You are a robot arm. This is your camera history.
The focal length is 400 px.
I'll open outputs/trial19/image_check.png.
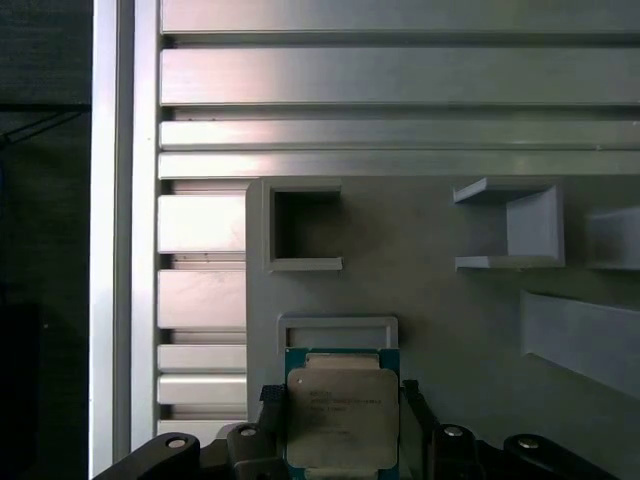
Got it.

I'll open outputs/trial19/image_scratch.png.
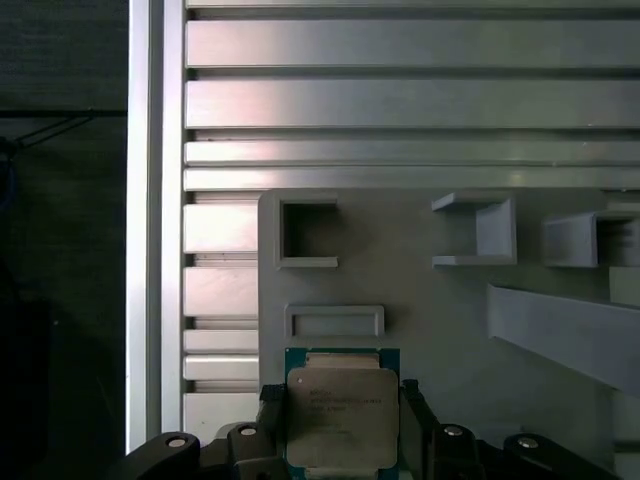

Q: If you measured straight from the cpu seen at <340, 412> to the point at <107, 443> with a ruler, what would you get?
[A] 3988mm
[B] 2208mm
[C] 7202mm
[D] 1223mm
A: D
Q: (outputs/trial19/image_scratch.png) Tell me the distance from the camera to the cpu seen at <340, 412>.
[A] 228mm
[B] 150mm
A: B
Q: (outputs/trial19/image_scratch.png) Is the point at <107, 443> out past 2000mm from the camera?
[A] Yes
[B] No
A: B
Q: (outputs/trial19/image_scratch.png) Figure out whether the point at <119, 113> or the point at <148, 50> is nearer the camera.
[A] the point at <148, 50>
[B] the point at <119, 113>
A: A
